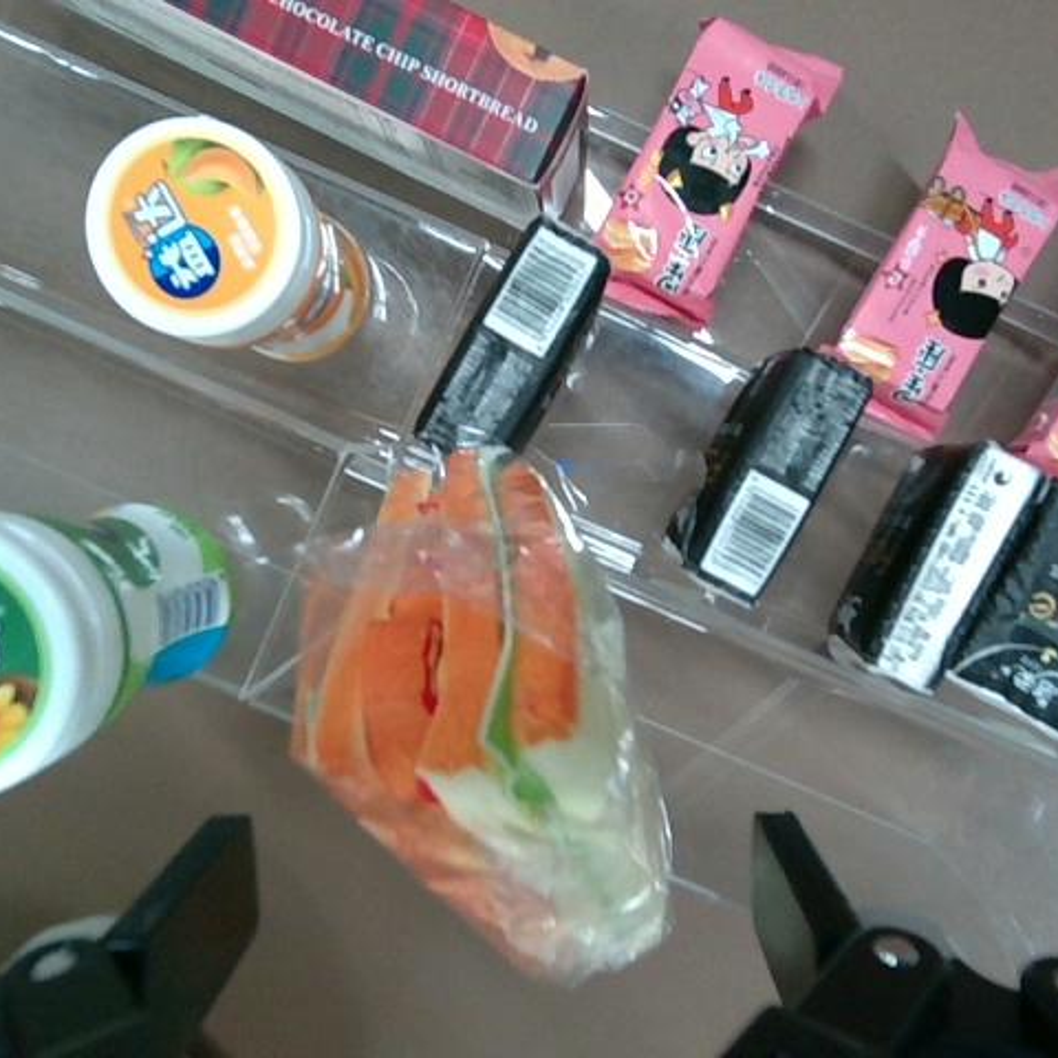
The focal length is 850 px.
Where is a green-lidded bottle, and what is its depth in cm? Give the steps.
Pixel: (5, 653)
Opposite edges: (35, 518), (45, 767)
Size in pixels = sqrt((45 - 35)**2 + (767 - 518)**2) = 249 px
True size ~ 4.9 cm
Distance from the camera = focal length * true size / size in pixels = 850 * 4.9 / 249 = 16.7 cm
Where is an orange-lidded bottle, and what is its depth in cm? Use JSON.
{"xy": [214, 236], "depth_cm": 21.2}
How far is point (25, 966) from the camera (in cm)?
9.5
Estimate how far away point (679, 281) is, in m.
0.32
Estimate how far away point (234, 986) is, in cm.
40.3
